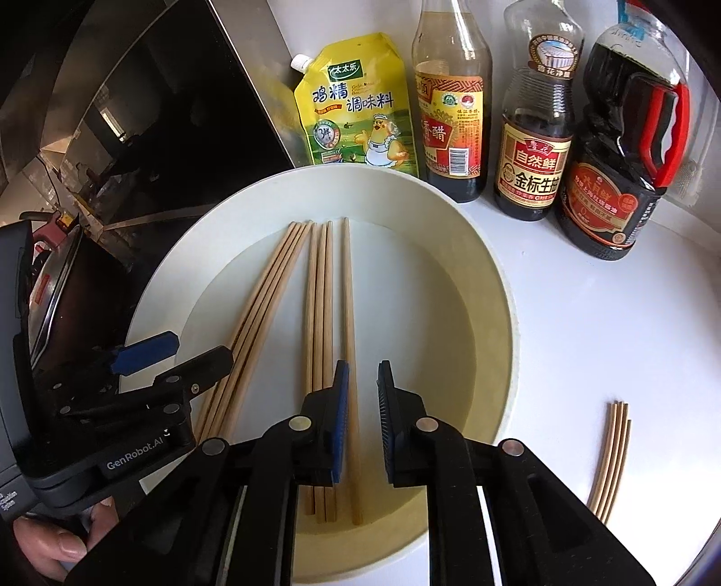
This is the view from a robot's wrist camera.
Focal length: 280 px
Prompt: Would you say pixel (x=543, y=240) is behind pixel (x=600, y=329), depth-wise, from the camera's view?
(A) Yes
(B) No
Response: (A)

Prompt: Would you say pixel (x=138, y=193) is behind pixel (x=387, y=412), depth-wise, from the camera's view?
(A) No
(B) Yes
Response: (B)

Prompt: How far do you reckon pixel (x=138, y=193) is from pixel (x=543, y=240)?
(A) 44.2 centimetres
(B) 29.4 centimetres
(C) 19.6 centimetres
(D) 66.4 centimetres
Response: (D)

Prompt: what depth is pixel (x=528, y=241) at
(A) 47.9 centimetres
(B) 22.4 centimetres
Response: (B)

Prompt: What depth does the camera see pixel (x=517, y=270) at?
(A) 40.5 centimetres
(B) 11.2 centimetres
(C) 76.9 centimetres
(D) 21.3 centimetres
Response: (D)

